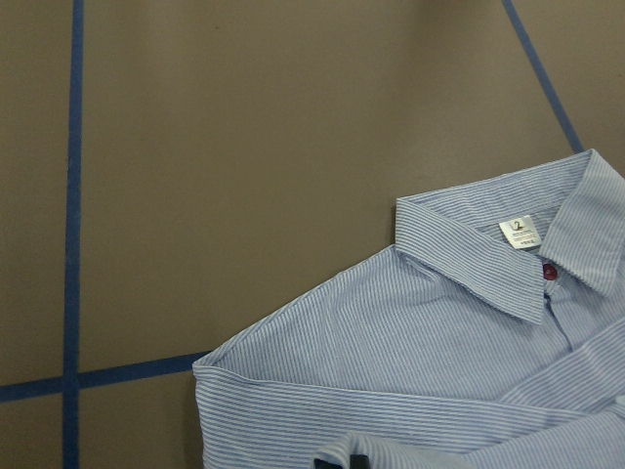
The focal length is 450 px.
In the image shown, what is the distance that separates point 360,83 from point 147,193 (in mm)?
197

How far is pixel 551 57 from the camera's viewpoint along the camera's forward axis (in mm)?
411

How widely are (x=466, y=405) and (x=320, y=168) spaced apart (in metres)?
0.194

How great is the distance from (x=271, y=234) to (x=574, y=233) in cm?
22.5

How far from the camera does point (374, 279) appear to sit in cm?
31.6

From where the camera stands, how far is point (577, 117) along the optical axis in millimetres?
386

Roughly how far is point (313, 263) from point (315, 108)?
134 mm

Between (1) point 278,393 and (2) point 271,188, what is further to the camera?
(2) point 271,188

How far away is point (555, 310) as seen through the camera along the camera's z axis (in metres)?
0.316

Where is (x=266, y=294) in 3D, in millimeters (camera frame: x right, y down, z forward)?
(-32, 39, 312)

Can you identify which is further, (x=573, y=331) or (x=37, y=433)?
(x=573, y=331)

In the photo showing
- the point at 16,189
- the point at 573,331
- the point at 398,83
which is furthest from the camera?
the point at 398,83

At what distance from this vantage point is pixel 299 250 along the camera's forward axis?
1.067 ft

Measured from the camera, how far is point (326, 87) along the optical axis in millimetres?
382

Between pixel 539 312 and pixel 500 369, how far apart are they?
0.167 ft

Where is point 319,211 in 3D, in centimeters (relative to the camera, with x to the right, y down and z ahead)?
(0.5, -1.9, 33.7)

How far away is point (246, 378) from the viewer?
0.281 m

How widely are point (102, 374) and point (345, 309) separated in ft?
0.526

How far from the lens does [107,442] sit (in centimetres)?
27.1

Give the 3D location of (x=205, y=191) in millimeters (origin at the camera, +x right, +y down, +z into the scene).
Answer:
(-80, -34, 339)

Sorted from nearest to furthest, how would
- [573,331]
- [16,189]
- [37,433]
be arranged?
[37,433]
[573,331]
[16,189]

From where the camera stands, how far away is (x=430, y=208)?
34.3 centimetres

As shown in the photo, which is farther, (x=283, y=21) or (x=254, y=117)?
(x=283, y=21)
